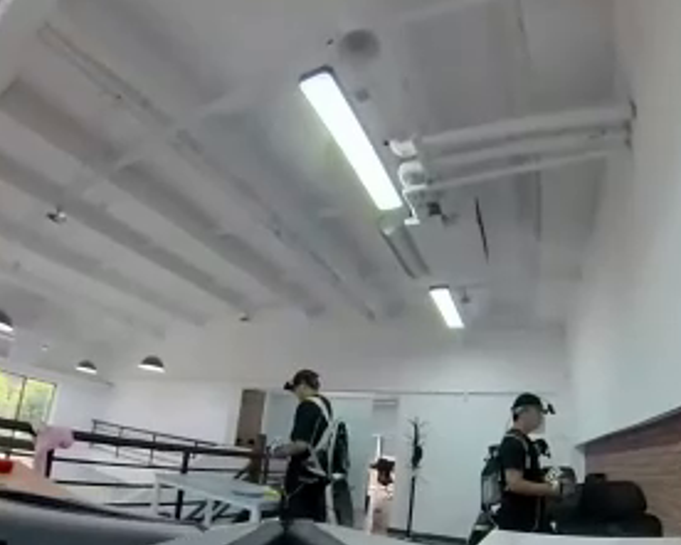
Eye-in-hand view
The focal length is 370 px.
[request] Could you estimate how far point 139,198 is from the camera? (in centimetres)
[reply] It's 361.0 centimetres away.
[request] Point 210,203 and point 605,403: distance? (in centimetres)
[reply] It's about 432.8 centimetres.
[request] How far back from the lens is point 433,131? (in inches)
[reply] The camera is 102.2 inches from point 433,131.
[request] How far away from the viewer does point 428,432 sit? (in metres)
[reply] Roughly 5.050 metres from the viewpoint.
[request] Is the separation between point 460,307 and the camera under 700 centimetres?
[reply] yes
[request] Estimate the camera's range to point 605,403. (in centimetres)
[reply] Roughly 271.4 centimetres.
